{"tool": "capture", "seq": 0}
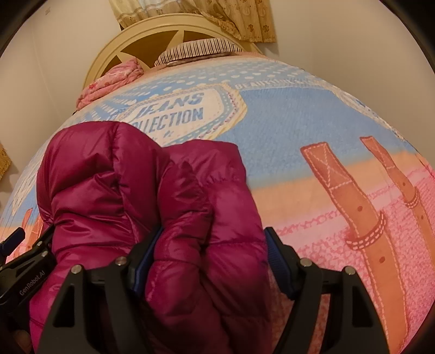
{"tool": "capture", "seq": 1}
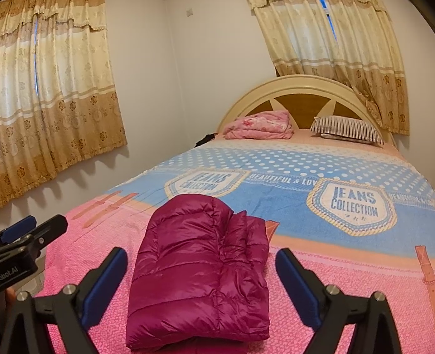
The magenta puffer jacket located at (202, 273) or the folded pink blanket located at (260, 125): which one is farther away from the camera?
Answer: folded pink blanket
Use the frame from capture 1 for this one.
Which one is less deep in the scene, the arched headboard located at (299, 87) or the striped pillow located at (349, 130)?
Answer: striped pillow
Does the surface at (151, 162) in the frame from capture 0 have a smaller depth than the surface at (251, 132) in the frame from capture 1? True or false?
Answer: true
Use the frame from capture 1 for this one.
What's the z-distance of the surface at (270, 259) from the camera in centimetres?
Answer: 34.8
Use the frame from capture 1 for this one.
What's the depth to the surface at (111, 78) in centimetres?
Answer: 138.8
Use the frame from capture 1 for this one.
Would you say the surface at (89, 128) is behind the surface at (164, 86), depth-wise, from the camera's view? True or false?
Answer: false
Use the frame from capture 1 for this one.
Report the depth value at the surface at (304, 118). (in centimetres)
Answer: 161.5
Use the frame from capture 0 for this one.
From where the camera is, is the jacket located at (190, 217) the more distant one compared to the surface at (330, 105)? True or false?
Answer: false
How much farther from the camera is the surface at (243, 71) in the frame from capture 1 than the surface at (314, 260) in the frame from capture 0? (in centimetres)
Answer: 169.0
